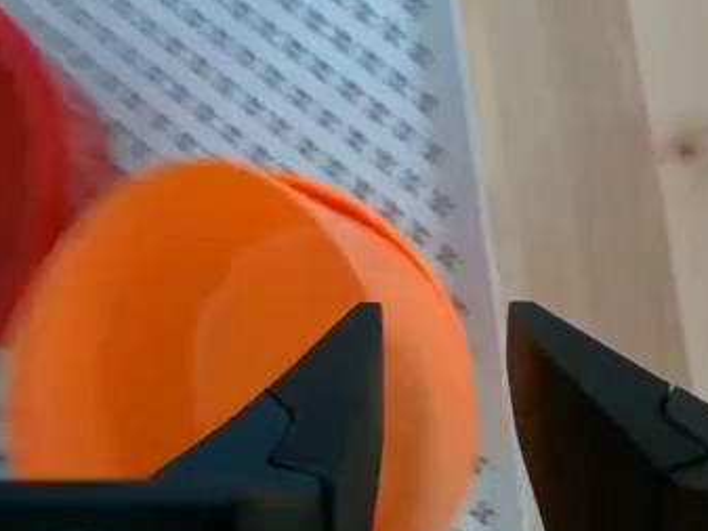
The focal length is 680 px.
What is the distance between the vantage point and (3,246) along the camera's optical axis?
0.232 m

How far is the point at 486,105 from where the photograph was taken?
211 mm

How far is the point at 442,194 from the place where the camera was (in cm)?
21.1

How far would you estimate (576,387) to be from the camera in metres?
0.078

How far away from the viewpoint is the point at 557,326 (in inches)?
3.75

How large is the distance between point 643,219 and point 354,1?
0.373 feet

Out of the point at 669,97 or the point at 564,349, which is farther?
the point at 669,97

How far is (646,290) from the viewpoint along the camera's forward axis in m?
0.203

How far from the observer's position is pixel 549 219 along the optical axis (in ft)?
0.683

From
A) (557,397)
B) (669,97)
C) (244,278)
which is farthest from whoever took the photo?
(669,97)

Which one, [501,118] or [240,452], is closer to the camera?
[240,452]

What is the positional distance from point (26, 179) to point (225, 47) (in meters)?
0.079

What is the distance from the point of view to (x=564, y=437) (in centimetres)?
8.3

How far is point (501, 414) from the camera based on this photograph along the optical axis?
0.209 m

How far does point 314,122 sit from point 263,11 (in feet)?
0.134

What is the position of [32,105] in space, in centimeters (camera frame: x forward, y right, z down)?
(17.8, -8.2, -4.1)

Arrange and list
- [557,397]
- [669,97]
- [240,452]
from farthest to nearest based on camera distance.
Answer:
1. [669,97]
2. [557,397]
3. [240,452]

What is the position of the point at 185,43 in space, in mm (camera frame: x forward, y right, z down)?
(226, -55, -74)

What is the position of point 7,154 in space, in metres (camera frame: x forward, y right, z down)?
(0.230, -0.114, -0.037)

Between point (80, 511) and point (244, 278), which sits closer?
point (80, 511)

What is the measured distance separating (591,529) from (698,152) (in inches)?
6.20

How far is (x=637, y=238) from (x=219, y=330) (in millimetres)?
125
